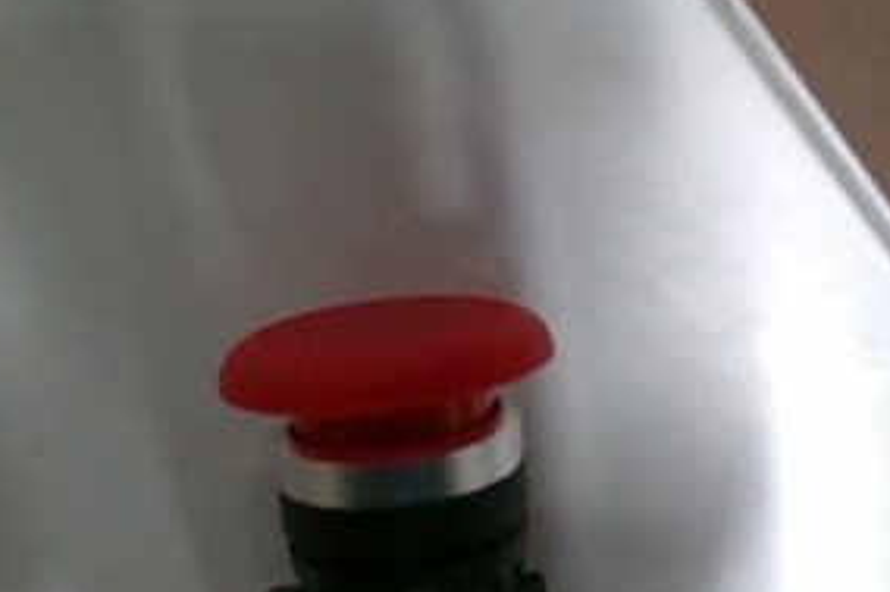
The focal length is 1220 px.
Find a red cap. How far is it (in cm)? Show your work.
Location: (377, 380)
Edge pixels: (220, 392), (536, 368)
Size in the image = sqrt((536 - 220)^2 + (392 - 368)^2) = 317 px
Physical size ≈ 3.6 cm
Distance from the camera = focal length * physical size / size in the image = 1220 * 3.6 / 317 = 13.9 cm
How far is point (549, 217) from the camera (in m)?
0.160
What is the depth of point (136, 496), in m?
0.166
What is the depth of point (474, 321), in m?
0.145
